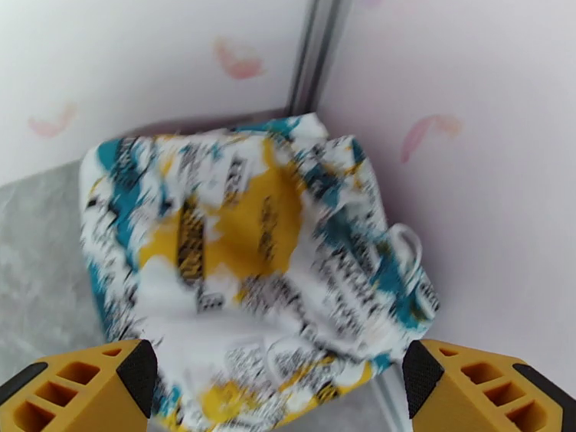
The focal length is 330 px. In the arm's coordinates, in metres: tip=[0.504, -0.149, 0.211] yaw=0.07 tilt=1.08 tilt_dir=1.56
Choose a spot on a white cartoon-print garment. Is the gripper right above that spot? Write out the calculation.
White cartoon-print garment: at (255, 273)
Where the gripper would land: (257, 378)
Gap right in the picture ≈ -0.004 m
Gap up in the picture ≈ 0.070 m
Picture right, in the arm's axes = (cos(yaw), sin(yaw)) = (cos(0.07), sin(0.07)) = (0.998, 0.070)
Picture up, in the arm's axes = (-sin(yaw), cos(yaw)) = (-0.070, 0.998)
Move = gap right * picture right + gap up * picture up = -0.004 * (0.998, 0.070) + 0.070 * (-0.070, 0.998) = (-0.009, 0.070) m
New position = tip + move = (0.504, -0.149) + (-0.009, 0.070) = (0.495, -0.079) m
Distance to move = sqrt((-0.009)^2 + 0.070^2) = 0.071 m
Lined up (within 0.02 m)? 0.071 >= 0.02, so no
